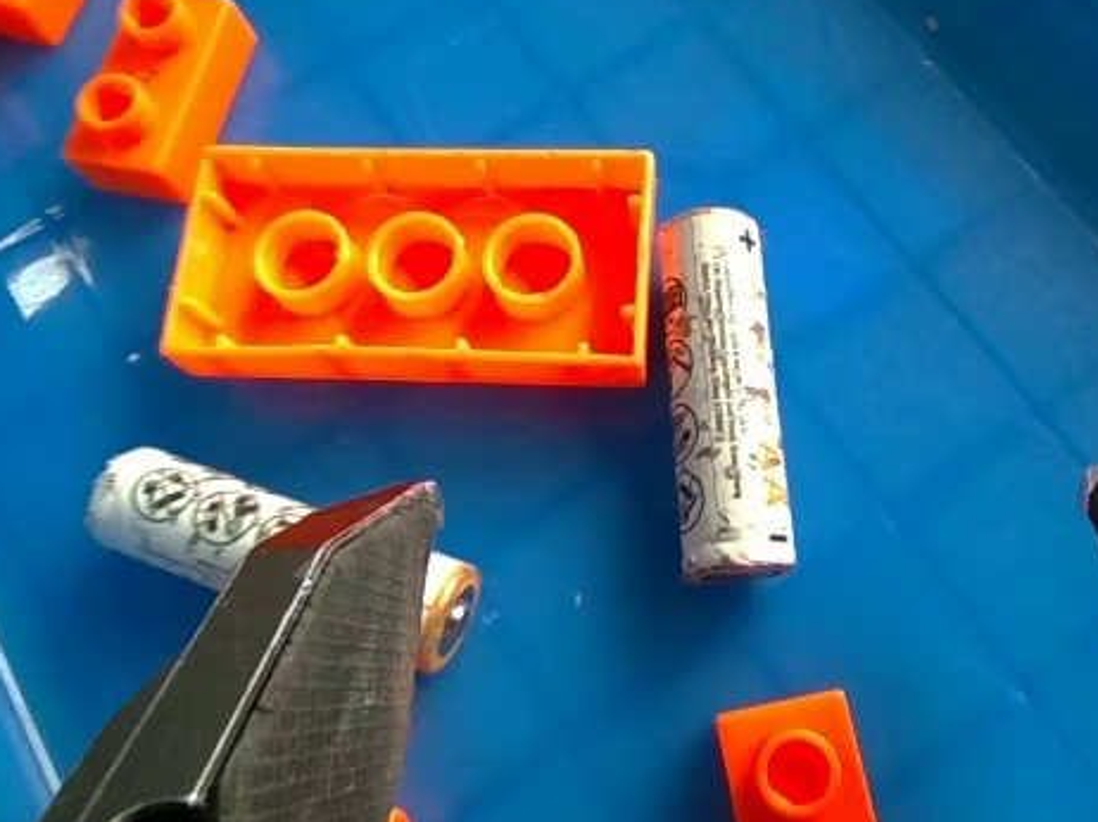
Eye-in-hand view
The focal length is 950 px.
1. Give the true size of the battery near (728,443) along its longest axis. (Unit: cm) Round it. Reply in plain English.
I'd guess 5 cm.
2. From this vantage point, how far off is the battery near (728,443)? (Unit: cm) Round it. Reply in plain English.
11 cm.
